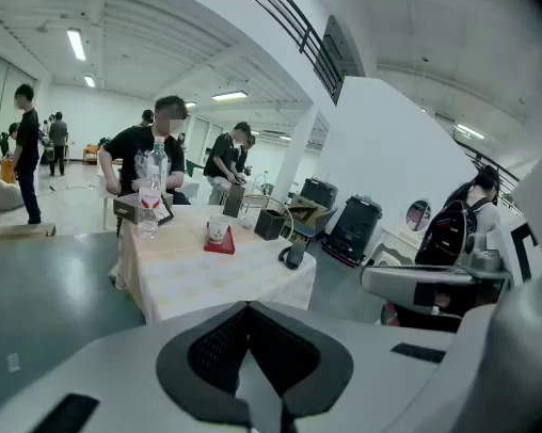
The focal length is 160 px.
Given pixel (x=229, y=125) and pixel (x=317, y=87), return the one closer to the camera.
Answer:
pixel (x=317, y=87)
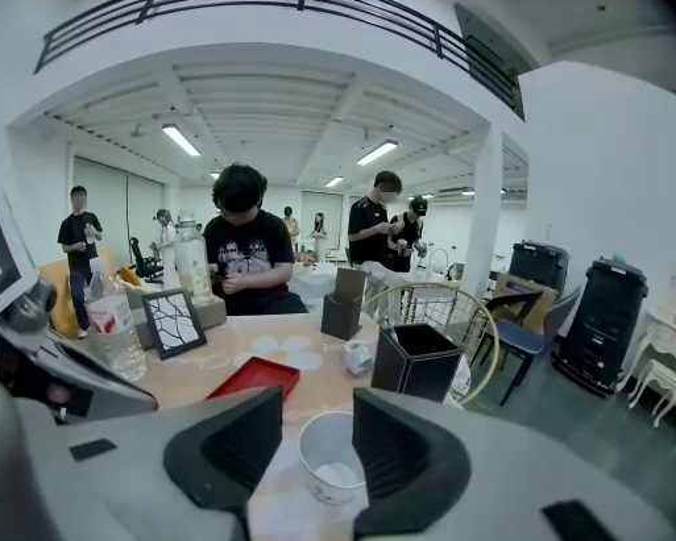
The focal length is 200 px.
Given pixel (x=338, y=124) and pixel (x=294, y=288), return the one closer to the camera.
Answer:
pixel (x=294, y=288)
